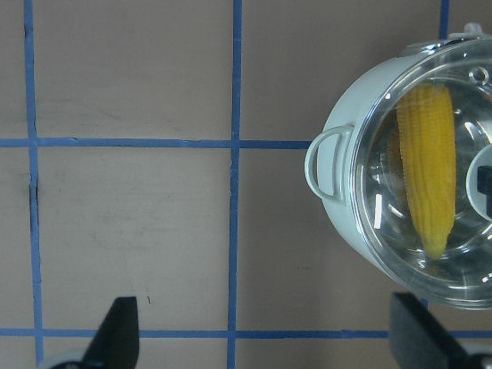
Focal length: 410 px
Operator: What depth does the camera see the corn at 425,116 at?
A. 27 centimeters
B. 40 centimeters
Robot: B.
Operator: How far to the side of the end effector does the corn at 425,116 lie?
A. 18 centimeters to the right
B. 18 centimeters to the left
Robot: A.
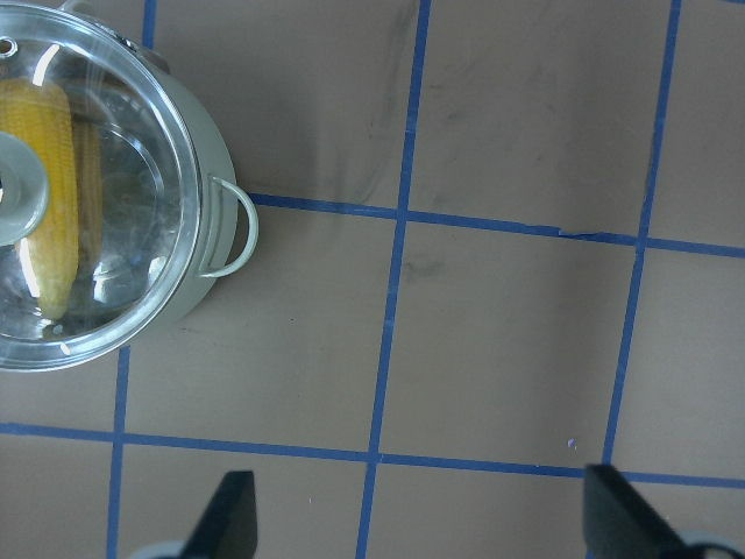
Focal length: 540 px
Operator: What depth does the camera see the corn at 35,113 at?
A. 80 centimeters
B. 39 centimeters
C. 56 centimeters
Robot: B.
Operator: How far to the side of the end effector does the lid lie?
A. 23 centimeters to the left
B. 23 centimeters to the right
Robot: A.
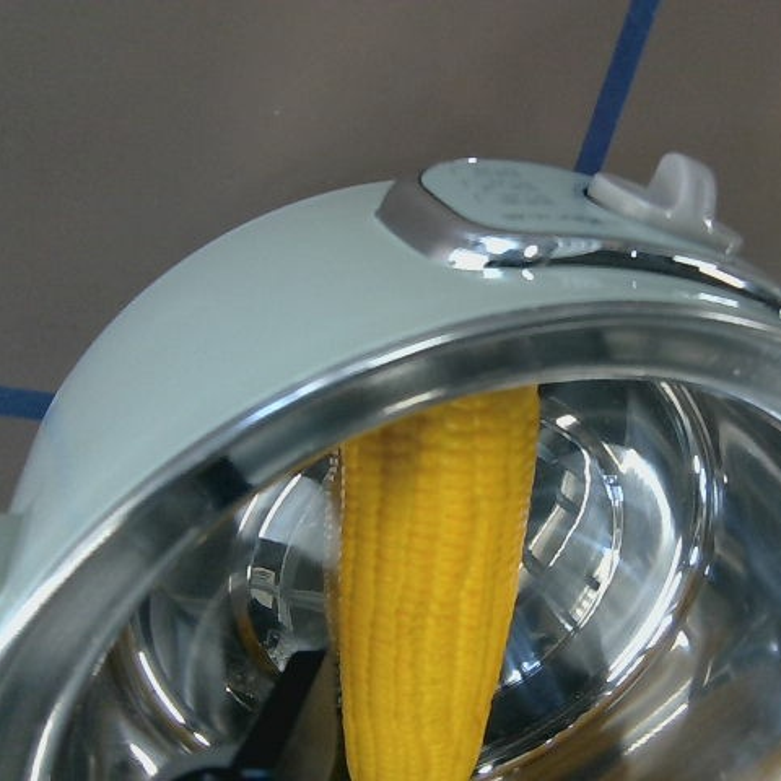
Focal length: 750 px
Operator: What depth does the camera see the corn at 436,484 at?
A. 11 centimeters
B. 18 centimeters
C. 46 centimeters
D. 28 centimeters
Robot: B.
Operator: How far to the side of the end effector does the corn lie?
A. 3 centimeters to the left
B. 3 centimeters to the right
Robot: A.
